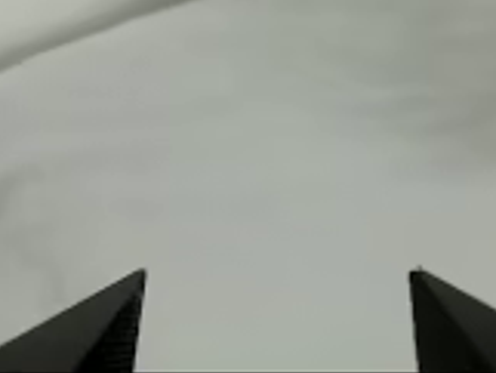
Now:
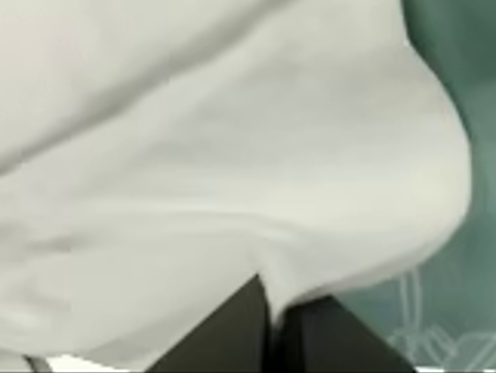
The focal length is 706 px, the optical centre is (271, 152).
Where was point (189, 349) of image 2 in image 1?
on the gripper
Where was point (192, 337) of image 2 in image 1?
on the gripper
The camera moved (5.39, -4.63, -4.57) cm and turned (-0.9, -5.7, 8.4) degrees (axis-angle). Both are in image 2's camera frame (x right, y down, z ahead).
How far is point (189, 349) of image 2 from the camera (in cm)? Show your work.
In image 1: it moves with the camera, so can't triangulate
Estimated depth ~ 14.0 cm
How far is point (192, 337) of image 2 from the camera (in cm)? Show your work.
In image 1: it moves with the camera, so can't triangulate
Estimated depth ~ 14.7 cm
